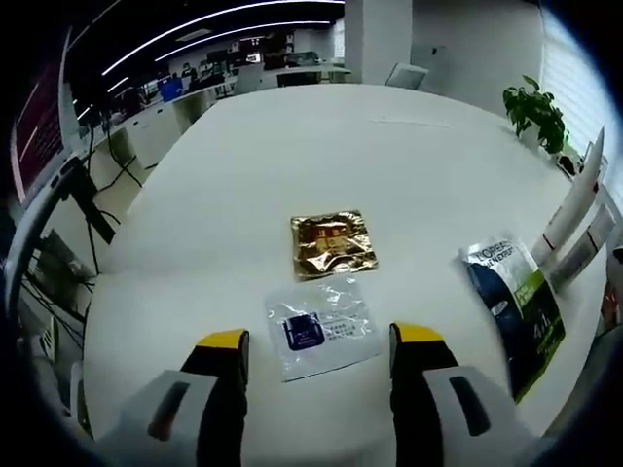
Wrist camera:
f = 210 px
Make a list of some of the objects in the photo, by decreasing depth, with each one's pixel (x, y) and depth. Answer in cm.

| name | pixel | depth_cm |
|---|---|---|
| gold foil packet | [337, 242] | 16.9 |
| clear plastic packet | [324, 325] | 12.5 |

